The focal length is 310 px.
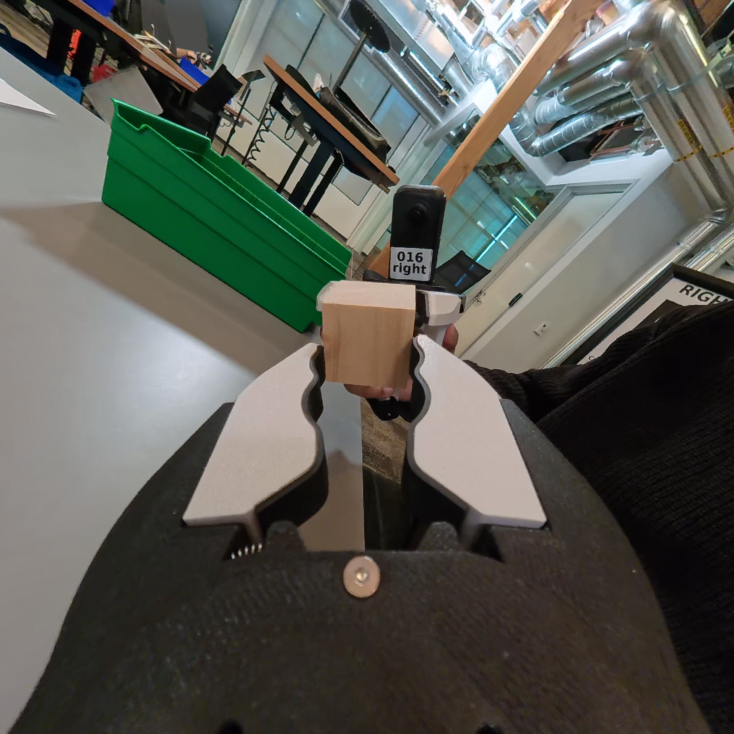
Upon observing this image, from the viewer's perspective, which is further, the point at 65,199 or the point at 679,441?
the point at 65,199

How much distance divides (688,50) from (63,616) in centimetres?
300.7

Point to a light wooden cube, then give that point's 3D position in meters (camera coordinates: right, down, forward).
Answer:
[367,345], at (0.000, -0.009, 0.133)

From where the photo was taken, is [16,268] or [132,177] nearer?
[16,268]

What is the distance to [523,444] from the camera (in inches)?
3.04

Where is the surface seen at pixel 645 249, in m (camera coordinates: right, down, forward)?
(2.397, -1.017, 2.654)

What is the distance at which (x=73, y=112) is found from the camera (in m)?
0.488

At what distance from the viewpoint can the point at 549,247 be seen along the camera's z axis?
332.1cm

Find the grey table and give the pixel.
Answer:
[99, 357]

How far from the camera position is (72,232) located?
0.911ft

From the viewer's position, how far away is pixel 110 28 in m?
1.813

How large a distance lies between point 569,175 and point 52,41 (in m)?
4.535

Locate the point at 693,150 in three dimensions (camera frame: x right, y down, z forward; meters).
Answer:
(2.197, -1.459, 2.071)

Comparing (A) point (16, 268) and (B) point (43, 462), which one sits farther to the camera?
(A) point (16, 268)

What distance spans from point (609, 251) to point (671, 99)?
3.374 ft

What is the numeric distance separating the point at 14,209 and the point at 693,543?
1.839ft

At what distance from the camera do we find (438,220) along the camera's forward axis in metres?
0.265

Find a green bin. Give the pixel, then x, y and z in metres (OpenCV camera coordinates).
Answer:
(206, 207), at (-0.177, -0.176, 0.340)

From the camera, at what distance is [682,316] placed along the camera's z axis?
1.042ft

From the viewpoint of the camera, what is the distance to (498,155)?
4.527 m
